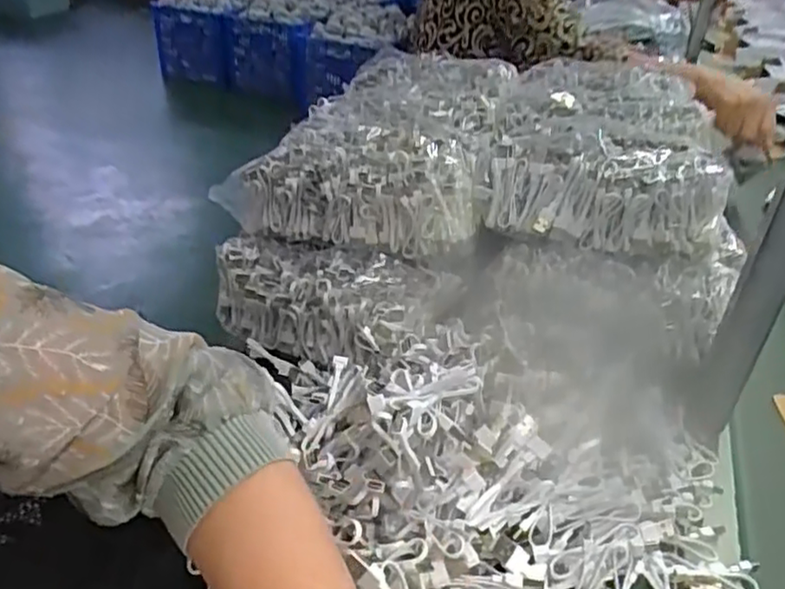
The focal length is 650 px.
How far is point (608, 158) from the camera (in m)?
0.686
